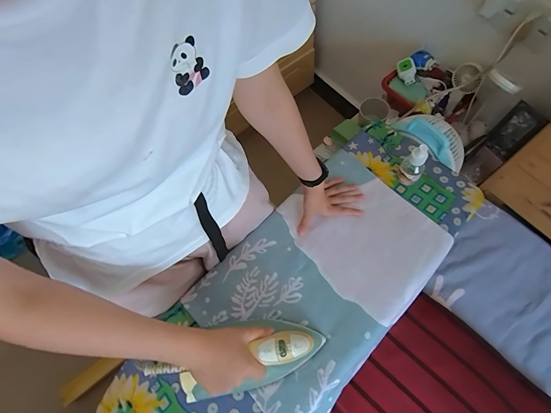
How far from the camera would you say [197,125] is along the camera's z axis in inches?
12.94

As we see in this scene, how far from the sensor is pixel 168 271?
53.6cm

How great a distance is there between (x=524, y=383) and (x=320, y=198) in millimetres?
600

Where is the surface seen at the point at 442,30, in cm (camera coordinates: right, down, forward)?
(47.8, -50.5, 84.2)

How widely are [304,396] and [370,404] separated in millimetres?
218

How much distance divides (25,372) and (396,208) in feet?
8.099

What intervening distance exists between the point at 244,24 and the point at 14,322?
35.0cm

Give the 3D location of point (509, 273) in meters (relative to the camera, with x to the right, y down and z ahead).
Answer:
(0.596, 0.169, 0.757)

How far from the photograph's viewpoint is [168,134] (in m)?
0.301

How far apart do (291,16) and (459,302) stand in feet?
2.507

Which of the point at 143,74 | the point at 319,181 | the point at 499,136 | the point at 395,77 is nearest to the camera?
the point at 143,74

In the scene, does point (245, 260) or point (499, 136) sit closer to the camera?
point (245, 260)

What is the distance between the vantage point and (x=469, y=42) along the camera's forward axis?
2.556 feet

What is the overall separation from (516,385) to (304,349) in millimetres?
525

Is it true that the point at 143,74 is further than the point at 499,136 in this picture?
No

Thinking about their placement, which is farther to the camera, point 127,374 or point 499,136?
point 499,136

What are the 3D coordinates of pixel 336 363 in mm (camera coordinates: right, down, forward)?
(107, 270, 539)

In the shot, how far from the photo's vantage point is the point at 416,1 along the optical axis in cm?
90.9

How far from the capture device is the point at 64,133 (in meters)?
0.232

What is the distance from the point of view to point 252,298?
1.975 ft

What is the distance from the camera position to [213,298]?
0.607 meters

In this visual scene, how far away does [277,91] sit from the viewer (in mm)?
392

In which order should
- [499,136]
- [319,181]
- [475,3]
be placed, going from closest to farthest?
[319,181] < [475,3] < [499,136]
